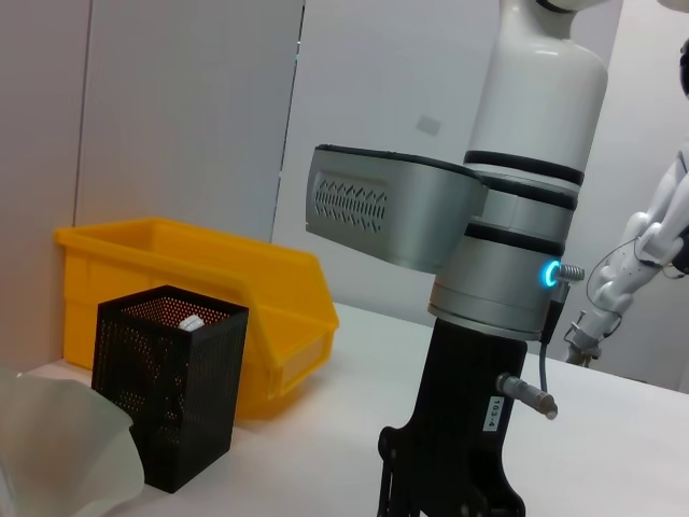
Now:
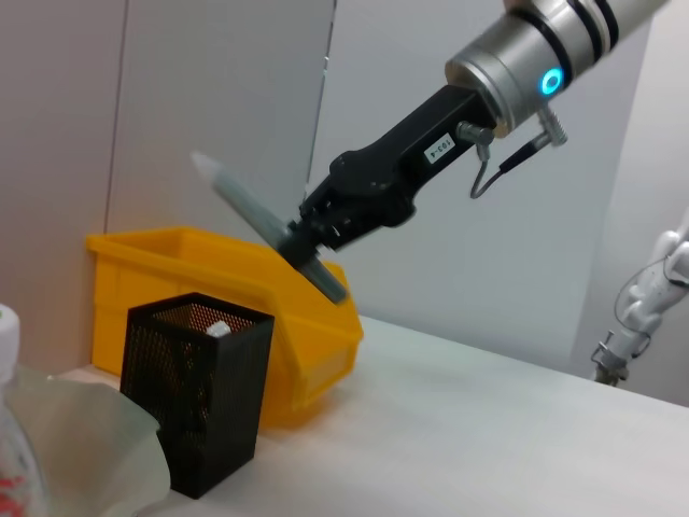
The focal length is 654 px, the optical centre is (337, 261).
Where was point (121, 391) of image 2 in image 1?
[92, 387]
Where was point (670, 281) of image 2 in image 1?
[640, 261]
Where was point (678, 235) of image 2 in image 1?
[648, 216]
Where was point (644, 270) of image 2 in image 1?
[615, 251]
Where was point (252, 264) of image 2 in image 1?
[225, 254]
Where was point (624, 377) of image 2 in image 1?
[596, 356]
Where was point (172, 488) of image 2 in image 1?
[147, 483]
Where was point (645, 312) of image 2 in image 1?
[616, 293]
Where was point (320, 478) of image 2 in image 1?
[297, 468]
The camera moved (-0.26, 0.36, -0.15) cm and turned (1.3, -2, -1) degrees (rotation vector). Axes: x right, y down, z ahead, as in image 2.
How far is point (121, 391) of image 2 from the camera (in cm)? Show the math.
Same point in image 1: (92, 387)
Lens distortion: small
Without the rotation = (92, 387) rotated by (-1.3, 2, 1) degrees = (114, 397)
Shift in x = 114 - 121 = -7 px, too small to triangulate
Depth by eye ≈ 43.4 cm
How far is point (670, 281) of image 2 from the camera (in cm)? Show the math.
Same point in image 1: (640, 261)
Lens distortion: small
Without the rotation = (640, 261) rotated by (-1.3, 2, 1) degrees = (668, 282)
Shift in x = 668 - 670 = -2 px, too small to triangulate
Depth by eye ≈ 181.5 cm
